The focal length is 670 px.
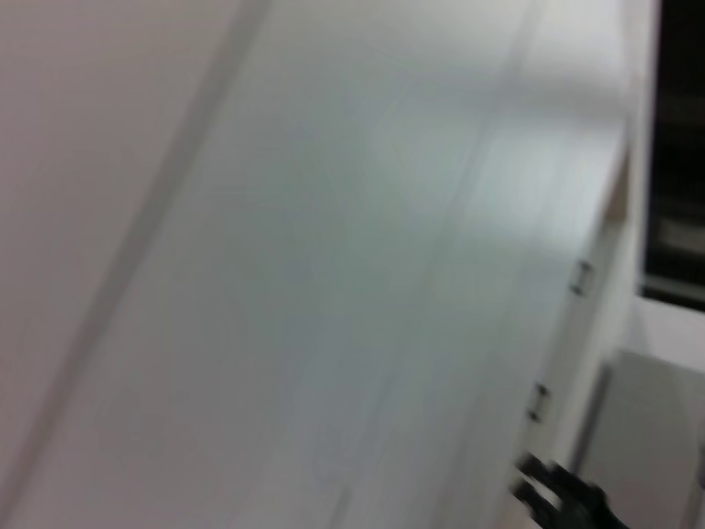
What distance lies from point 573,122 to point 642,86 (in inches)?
14.44

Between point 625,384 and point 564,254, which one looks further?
point 625,384

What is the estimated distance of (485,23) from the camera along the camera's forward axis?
1.920ft

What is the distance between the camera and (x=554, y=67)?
2.541ft

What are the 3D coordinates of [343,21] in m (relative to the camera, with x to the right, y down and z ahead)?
(-0.001, -0.151, 0.415)

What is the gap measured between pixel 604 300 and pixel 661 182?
33.69 inches

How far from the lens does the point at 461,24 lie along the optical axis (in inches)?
21.52

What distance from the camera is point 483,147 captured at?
663 millimetres

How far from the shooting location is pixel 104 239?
0.311 metres

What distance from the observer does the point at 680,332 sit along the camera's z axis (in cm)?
191.7

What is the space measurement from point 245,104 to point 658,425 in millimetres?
1806

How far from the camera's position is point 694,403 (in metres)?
1.830

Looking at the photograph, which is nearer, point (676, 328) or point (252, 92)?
point (252, 92)

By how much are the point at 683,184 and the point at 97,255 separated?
220.1 centimetres

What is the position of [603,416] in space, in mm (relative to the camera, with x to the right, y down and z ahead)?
(718, 414, 1885)

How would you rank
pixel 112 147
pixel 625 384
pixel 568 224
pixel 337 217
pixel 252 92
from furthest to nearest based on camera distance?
1. pixel 625 384
2. pixel 568 224
3. pixel 337 217
4. pixel 252 92
5. pixel 112 147

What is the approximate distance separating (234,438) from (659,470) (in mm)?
1689

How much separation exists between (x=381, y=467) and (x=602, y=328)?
1097 millimetres

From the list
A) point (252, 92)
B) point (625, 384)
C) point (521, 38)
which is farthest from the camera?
point (625, 384)

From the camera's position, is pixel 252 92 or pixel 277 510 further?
pixel 277 510

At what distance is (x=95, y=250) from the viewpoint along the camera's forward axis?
1.011 feet

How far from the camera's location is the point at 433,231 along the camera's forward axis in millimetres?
621

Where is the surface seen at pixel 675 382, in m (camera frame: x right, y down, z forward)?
(0.907, 0.318, 1.861)
